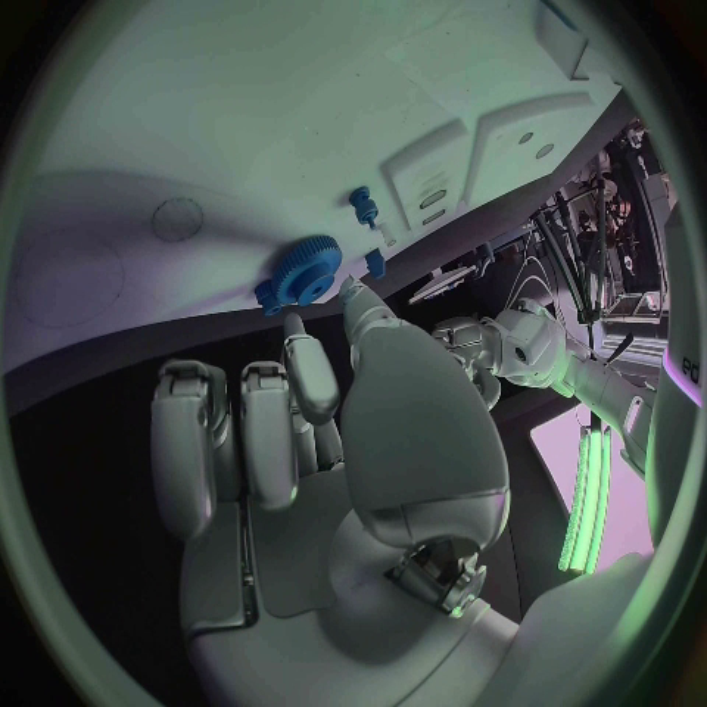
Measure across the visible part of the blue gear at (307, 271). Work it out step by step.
Actual size: about 5.7 cm
Endpoints: (278, 300), (337, 242)
Size in the image = sqrt((337 - 278)^2 + (300 - 242)^2) = 83 px
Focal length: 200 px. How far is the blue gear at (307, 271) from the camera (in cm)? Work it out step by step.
Distance = focal length * actual size / size in the image = 200 * 5.7 / 83 = 13.7 cm
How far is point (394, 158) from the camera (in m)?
0.089
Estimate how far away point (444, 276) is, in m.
1.334
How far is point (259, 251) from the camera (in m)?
0.114
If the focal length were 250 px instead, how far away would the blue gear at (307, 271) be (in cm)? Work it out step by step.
Distance = focal length * actual size / size in the image = 250 * 5.7 / 83 = 17.2 cm
